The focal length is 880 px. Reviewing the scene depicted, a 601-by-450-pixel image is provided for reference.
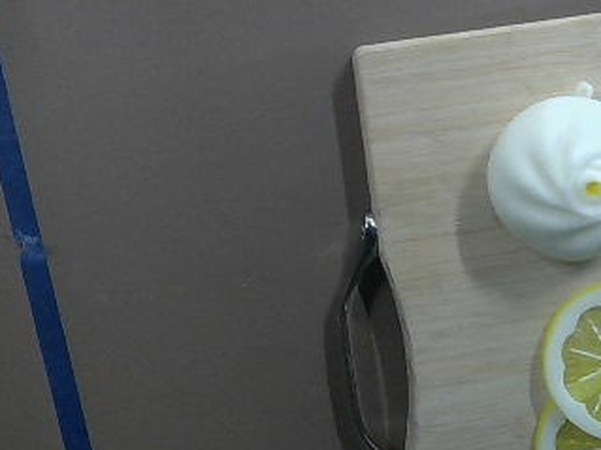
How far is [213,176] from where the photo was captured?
33.6 centimetres

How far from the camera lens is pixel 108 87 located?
33.1cm

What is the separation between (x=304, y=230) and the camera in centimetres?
33.9

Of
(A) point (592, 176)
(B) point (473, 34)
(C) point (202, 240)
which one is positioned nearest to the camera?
(A) point (592, 176)

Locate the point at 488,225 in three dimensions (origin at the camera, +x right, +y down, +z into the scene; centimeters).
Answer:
(7.1, 0.0, 32.6)

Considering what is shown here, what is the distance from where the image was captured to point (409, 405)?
34.4 centimetres

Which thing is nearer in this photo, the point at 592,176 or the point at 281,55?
the point at 592,176

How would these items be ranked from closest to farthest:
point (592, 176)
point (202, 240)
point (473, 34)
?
1. point (592, 176)
2. point (473, 34)
3. point (202, 240)

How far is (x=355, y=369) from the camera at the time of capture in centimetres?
34.9

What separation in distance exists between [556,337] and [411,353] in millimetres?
55

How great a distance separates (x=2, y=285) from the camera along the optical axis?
13.53 inches

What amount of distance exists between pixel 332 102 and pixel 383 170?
3.3cm

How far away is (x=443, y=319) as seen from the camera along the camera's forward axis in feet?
1.09

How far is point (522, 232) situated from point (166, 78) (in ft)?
0.47

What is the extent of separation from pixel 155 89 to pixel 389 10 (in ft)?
0.30

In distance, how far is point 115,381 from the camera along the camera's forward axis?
1.149 ft

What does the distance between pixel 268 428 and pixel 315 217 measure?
0.278ft

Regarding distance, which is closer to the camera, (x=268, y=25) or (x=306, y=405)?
(x=268, y=25)

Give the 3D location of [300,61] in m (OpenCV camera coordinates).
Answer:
(0.000, -0.062, 0.328)

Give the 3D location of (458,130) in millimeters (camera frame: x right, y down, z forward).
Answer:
(58, -35, 319)

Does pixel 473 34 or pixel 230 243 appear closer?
pixel 473 34

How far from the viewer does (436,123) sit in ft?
1.05

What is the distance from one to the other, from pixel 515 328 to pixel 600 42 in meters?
0.11
